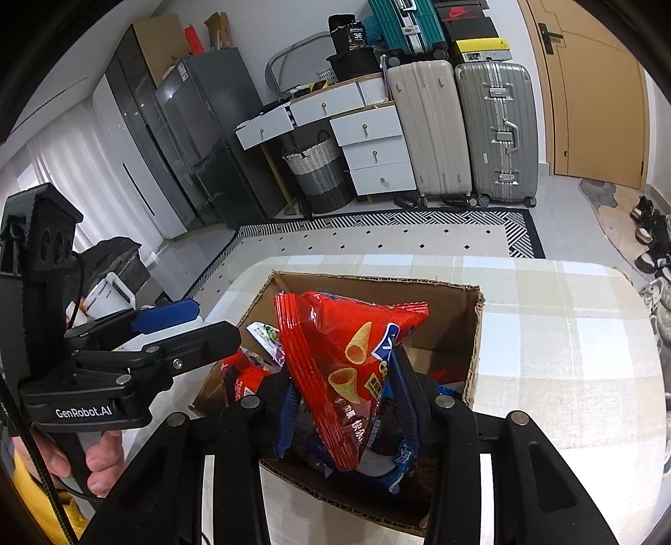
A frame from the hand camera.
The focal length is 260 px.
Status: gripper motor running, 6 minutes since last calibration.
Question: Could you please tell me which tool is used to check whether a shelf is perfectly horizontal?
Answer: A spirit level.

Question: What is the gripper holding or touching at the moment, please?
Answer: A red snack bag.

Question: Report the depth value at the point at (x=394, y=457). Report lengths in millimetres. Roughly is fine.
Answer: 120 mm

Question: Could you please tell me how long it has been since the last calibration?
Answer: 6 minutes.

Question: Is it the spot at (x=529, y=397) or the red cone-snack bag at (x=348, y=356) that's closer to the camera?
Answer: The red cone-snack bag at (x=348, y=356)

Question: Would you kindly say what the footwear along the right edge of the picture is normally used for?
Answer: Wearing on the feet.

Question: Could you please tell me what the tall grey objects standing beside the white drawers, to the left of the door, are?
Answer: They are hard-shell suitcases.

